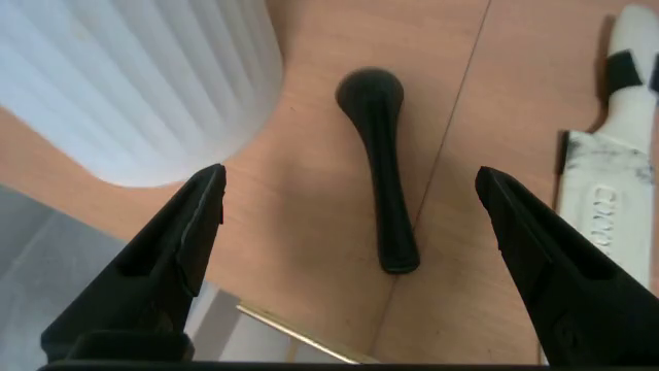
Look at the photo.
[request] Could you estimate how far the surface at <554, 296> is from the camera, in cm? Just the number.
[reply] 8.2
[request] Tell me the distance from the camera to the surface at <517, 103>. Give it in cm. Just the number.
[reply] 25.2
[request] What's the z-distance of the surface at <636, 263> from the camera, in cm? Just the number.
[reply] 19.4
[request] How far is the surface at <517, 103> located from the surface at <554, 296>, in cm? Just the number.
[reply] 21.0
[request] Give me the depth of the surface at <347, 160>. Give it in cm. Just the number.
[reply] 24.5
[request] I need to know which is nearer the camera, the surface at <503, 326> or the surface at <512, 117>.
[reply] surface at <503, 326>
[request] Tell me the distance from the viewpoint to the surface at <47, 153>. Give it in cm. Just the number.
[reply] 26.4
